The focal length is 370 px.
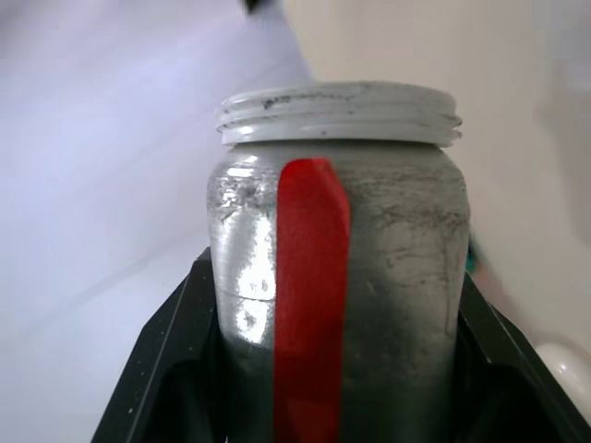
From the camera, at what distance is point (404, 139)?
59mm

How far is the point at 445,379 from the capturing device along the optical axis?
6.1 centimetres

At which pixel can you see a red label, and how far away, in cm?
[312, 294], 5.5 cm

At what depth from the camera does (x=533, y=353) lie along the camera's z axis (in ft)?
0.192

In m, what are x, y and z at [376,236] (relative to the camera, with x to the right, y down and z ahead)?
(0.012, 0.002, 0.055)

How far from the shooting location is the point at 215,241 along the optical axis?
6.3 centimetres

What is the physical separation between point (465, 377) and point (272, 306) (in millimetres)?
35

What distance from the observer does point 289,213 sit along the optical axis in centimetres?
5.5

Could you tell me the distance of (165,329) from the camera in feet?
0.199

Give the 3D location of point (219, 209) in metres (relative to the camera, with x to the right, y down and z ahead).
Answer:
(-0.013, -0.002, 0.062)

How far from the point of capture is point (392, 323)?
0.056 meters

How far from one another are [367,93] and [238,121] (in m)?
0.022

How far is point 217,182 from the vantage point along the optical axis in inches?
2.50

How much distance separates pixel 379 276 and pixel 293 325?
1.5cm

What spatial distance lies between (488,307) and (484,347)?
1.1 cm
